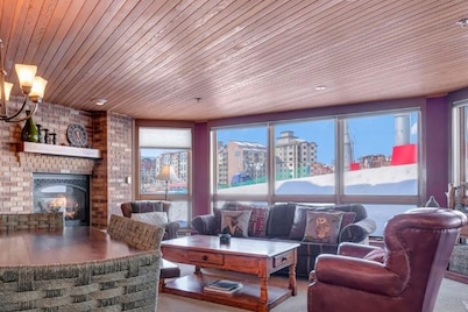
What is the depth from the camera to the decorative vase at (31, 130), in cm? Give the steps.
Opposite edges: (31, 115), (31, 142)
Physical size across the view ≈ 36.0 cm
Apparent size = 142 - 115 = 27 px
Focal length ≈ 390 px
Depth = focal length · physical size / apparent size = 390 · 36.0 / 27 = 520.0 cm
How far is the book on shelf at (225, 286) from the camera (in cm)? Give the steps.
Opposite edges: (207, 284), (241, 289)
Physical size across the view ≈ 32.8 cm
Apparent size = √((241 - 207)² + (289 - 284)²) = 34 px
Depth = focal length · physical size / apparent size = 390 · 32.8 / 34 = 376.2 cm
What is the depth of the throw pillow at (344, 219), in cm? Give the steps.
Opposite edges: (355, 212), (340, 230)
Physical size across the view ≈ 28.5 cm
Apparent size = √((355 - 340)² + (230 - 212)²) = 23 px
Depth = focal length · physical size / apparent size = 390 · 28.5 / 23 = 483.3 cm
